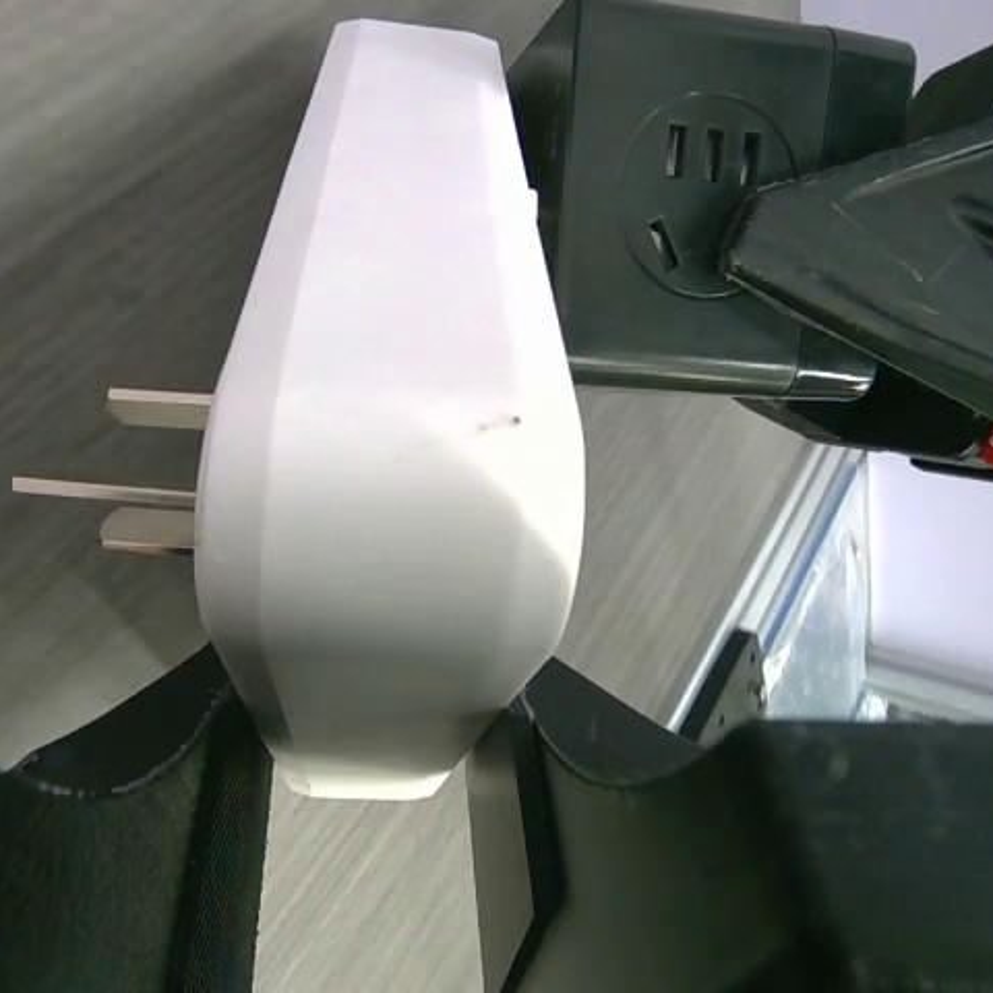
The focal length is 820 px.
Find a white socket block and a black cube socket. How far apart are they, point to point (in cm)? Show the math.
White socket block: pixel (389, 505), depth ≈ 7.2 cm
Black cube socket: pixel (663, 112), depth ≈ 12.2 cm
Difference across the image ≈ 7.2 cm
Depth difference = 12.2 - 7.2 = 5.0 cm
Straight-line distance = √(difference across the image² + depth difference²) = √(7.2² + 5.0²) = 8.8 cm
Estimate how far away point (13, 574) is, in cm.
13.2
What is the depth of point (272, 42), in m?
0.152
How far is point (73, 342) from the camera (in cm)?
13.3
